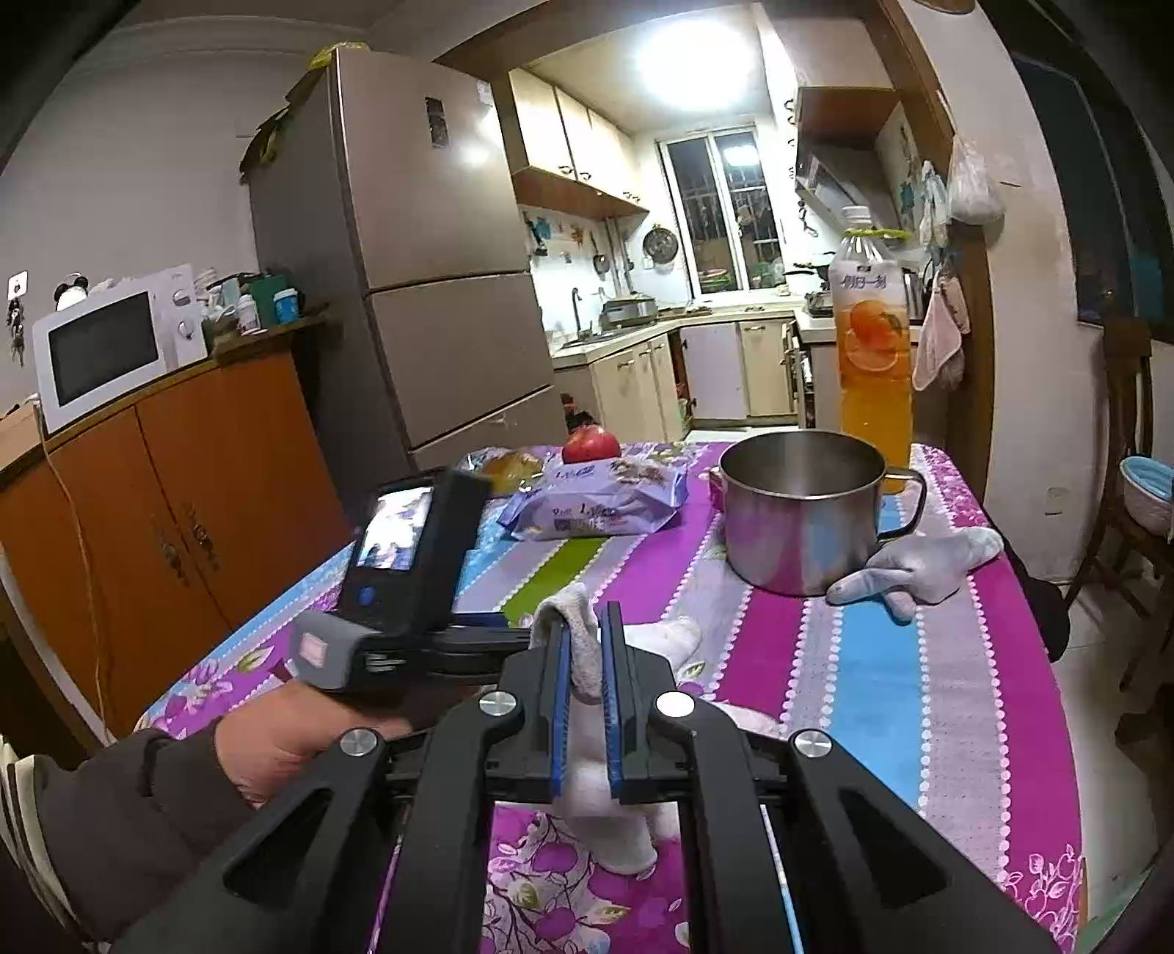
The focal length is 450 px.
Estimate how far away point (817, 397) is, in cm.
135.6
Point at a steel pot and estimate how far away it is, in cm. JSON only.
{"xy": [825, 481], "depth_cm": 36.4}
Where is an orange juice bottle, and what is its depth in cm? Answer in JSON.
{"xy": [870, 310], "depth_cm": 33.3}
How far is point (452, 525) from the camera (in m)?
0.194
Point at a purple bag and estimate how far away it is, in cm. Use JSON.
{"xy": [617, 494], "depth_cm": 43.8}
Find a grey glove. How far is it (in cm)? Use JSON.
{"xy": [910, 571], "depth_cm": 25.3}
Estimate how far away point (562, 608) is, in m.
0.119
